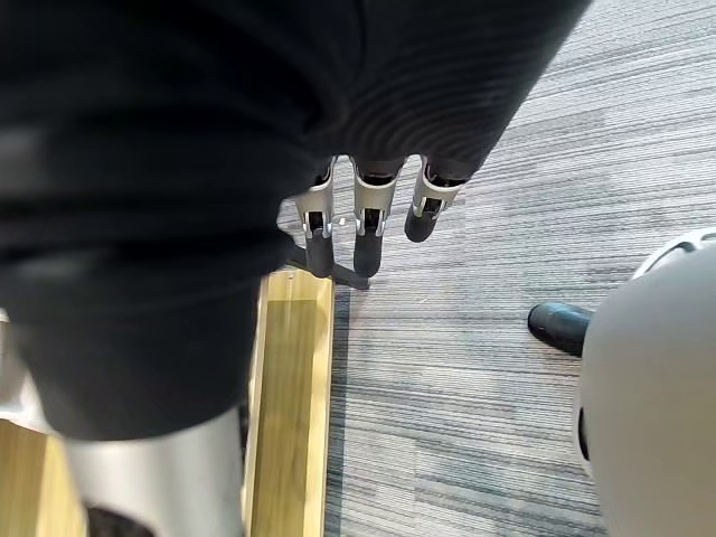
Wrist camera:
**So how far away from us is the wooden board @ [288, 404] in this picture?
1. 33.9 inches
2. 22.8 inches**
2.

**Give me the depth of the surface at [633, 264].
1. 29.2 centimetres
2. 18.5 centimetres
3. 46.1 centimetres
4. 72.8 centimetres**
3.

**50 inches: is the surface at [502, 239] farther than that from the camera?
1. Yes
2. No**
2.

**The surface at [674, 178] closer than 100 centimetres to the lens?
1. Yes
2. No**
1.

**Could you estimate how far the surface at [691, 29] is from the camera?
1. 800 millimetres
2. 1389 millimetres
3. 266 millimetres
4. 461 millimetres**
4.

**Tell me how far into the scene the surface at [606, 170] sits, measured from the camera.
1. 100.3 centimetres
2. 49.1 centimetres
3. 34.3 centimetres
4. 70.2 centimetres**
2.

